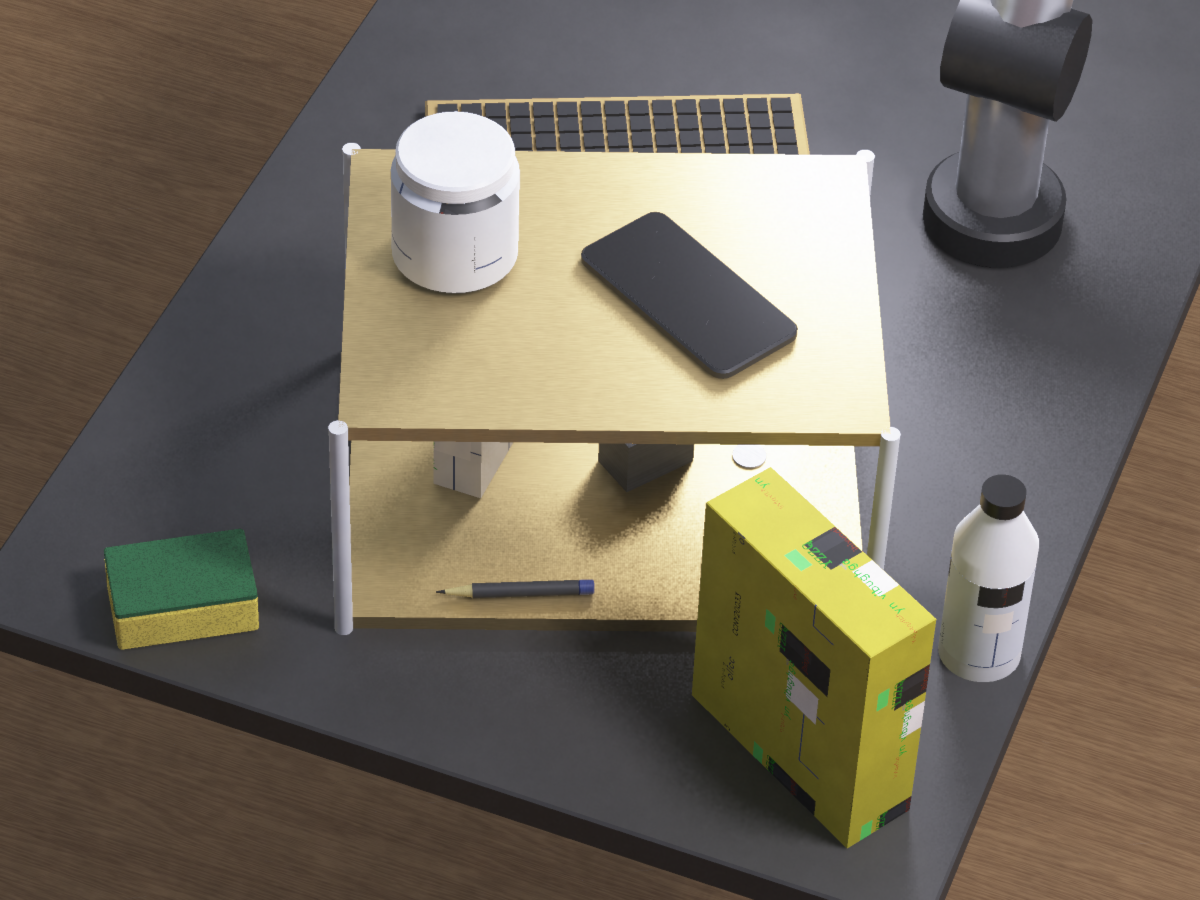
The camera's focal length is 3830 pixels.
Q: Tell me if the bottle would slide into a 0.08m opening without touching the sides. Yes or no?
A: Yes
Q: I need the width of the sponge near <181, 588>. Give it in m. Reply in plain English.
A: Approximately 0.1m.
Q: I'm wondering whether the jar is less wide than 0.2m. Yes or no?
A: Yes
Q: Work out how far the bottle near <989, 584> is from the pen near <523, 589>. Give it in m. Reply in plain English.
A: 0.3m
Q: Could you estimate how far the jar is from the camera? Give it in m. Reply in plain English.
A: Roughly 2.6m from the viewpoint.
